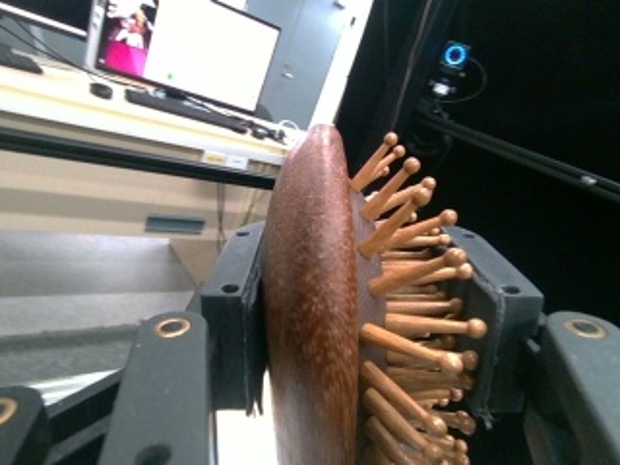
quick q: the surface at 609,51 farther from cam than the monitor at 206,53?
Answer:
no
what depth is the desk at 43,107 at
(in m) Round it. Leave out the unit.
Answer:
1.06
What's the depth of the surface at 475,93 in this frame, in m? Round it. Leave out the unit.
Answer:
1.31
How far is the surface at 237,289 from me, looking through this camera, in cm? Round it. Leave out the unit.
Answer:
8
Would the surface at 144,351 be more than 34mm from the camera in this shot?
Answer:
yes
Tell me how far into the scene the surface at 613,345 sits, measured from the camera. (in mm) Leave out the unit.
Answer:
67
